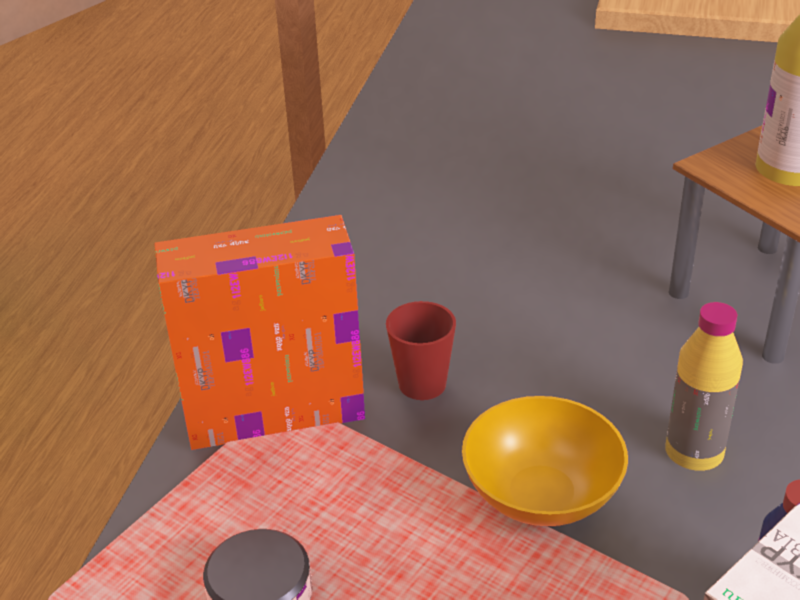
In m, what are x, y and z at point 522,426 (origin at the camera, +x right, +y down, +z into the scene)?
(0.111, 0.115, 1.047)

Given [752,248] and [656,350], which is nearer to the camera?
[656,350]

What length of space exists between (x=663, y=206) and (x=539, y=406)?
434 millimetres

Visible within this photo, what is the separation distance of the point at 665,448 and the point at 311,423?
32.9 centimetres

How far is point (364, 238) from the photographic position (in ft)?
4.40

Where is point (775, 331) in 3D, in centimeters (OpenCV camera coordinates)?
(36.6, 3.1, 112.5)

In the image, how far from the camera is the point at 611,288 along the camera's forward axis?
1253 mm

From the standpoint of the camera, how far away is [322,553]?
3.186 ft

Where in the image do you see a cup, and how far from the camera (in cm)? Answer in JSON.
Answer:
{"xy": [421, 359], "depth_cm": 107.9}

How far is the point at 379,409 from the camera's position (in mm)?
1112

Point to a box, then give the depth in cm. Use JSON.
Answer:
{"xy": [263, 329], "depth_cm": 101.0}

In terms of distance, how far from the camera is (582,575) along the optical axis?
37.19 inches

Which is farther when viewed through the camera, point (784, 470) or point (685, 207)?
point (685, 207)

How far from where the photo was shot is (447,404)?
111.5 centimetres

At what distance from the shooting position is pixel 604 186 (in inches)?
55.72

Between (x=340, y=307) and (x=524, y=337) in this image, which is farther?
(x=524, y=337)

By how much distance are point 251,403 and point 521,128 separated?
2.127 feet

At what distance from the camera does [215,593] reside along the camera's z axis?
35.38 inches

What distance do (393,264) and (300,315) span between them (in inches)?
12.04
